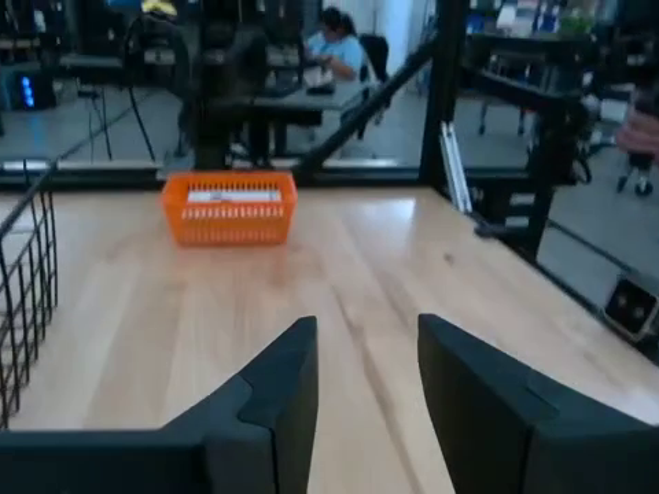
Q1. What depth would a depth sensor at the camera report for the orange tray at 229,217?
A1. Approximately 49.7 centimeters.

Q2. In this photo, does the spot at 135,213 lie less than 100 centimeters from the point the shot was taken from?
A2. Yep.

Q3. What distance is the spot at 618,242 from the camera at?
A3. Approximately 280.4 centimeters.

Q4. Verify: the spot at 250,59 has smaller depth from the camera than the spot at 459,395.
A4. Nope.

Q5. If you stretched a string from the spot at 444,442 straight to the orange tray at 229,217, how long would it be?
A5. Approximately 43.5 centimeters.

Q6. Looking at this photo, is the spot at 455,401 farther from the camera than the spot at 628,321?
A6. Nope.

